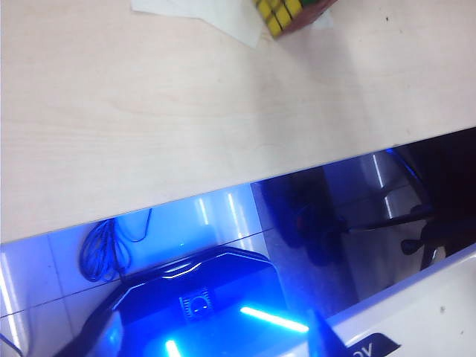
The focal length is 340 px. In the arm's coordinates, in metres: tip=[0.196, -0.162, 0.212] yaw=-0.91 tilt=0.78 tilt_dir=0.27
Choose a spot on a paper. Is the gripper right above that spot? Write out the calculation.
Paper: at (236, 18)
Spot straight below the gripper: (122, 252)
Gap right in the picture ≈ 0.065 m
Gap up in the picture ≈ 0.238 m
Picture right, in the arm's axes = (cos(yaw), sin(yaw)) = (cos(-0.91), sin(-0.91)) = (0.614, -0.790)
Picture up, in the arm's axes = (-sin(yaw), cos(yaw)) = (0.790, 0.614)
Move = gap right * picture right + gap up * picture up = 0.065 * (0.614, -0.790) + 0.238 * (0.790, 0.614) = (0.228, 0.095) m
Goal = tip + move = (0.196, -0.162) + (0.228, 0.095) = (0.424, -0.067) m
Length of the move = sqrt(0.228^2 + 0.095^2) = 0.247 m
Lined up (within 0.02 m)? 0.247 >= 0.02, so no
